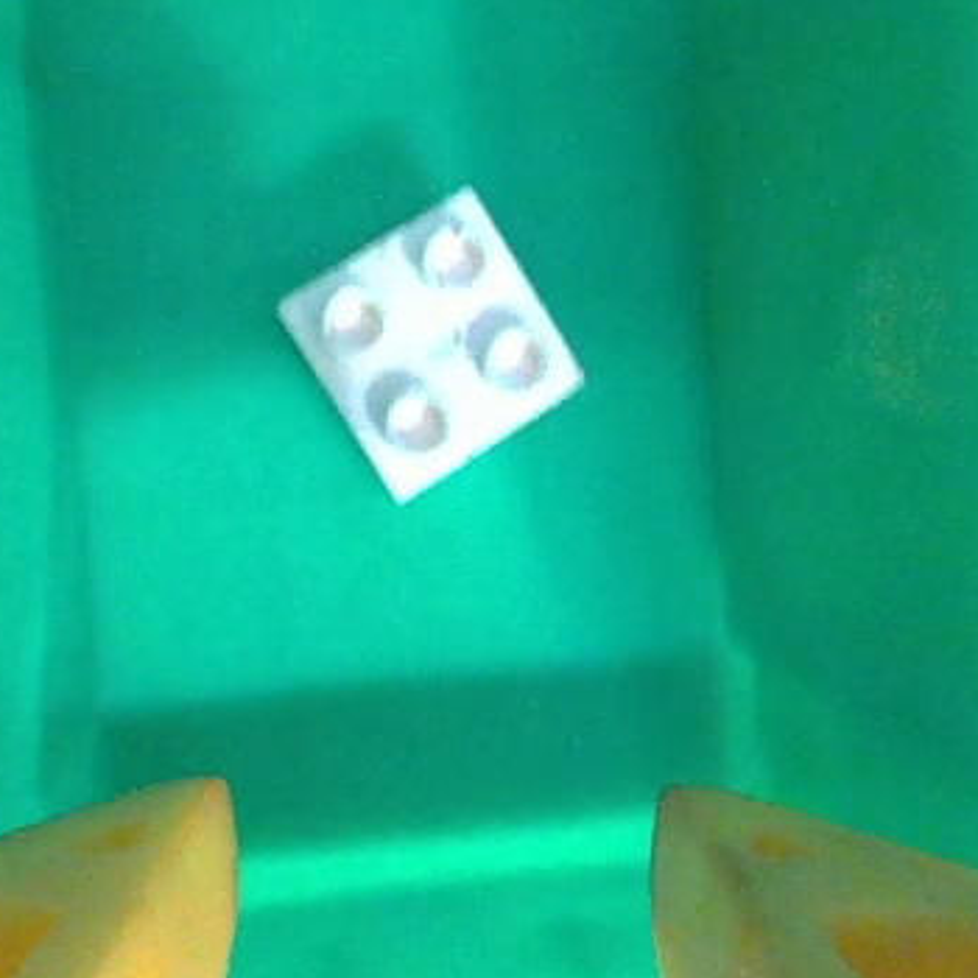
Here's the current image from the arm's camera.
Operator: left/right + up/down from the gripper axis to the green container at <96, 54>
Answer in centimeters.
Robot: left 5.1 cm, up 5.1 cm
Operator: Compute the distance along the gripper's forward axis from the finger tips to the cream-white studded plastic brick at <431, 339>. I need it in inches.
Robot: 2.8 in
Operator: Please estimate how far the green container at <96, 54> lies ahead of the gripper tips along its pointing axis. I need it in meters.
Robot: 0.098 m
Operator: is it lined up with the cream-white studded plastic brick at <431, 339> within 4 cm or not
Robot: yes
